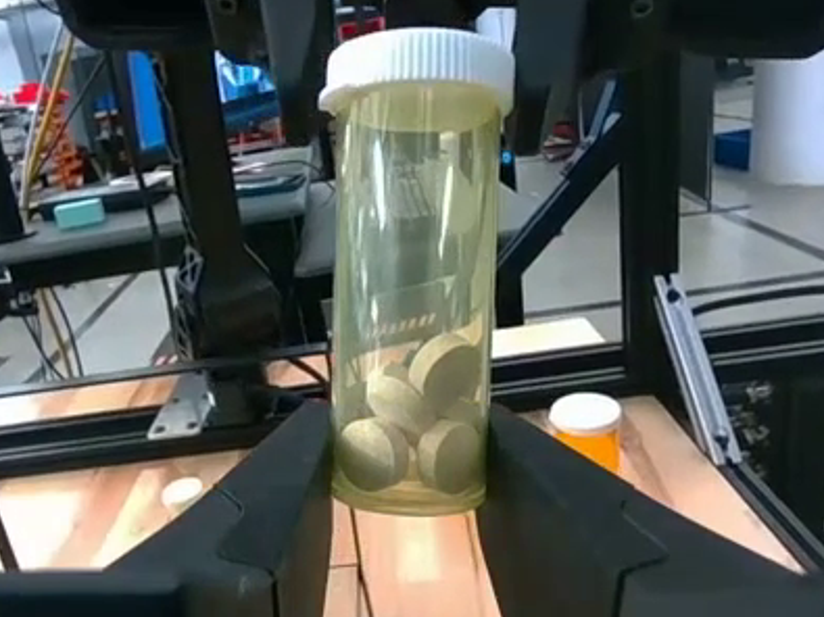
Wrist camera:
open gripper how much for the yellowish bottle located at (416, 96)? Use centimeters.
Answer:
2.3cm
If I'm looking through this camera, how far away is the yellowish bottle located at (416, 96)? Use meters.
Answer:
0.094m
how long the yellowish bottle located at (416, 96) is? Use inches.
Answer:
2.6in
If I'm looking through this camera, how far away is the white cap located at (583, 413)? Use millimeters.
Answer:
451mm
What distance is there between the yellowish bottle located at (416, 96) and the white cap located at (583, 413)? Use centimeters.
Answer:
40.0cm
